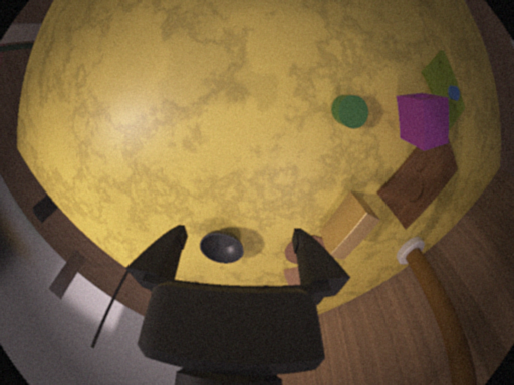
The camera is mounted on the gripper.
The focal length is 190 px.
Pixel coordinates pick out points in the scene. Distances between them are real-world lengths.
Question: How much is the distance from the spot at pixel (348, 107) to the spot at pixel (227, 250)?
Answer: about 0.321m

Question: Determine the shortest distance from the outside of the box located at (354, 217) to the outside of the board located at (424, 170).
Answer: about 0.028m

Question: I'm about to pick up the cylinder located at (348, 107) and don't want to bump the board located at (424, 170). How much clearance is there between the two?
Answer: about 0.129m

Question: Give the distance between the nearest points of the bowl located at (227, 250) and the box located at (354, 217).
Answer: about 0.143m

